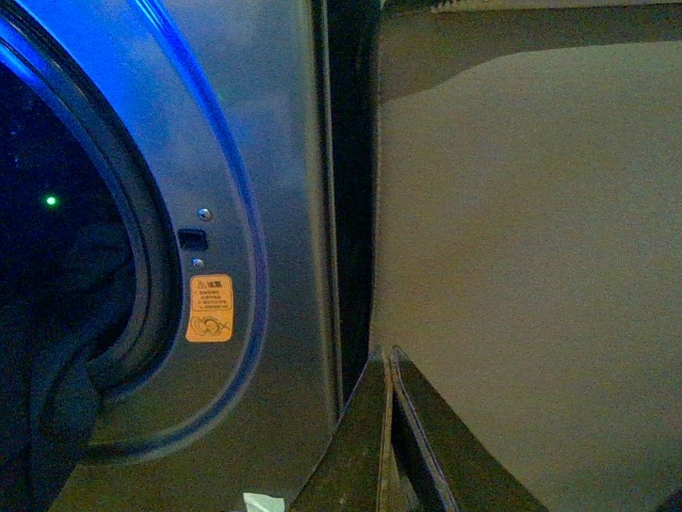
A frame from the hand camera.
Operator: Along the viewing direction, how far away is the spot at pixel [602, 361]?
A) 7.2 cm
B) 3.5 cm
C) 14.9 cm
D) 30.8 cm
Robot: D)
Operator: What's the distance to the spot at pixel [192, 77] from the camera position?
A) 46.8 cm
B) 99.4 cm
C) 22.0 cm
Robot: C)
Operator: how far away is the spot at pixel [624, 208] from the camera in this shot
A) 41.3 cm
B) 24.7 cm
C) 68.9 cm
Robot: B)
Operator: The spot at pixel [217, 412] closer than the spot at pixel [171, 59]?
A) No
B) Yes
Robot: A)
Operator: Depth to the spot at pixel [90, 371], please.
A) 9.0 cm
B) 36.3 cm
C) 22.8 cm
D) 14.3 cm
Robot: B)
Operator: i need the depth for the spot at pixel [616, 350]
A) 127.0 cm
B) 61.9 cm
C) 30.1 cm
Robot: C)
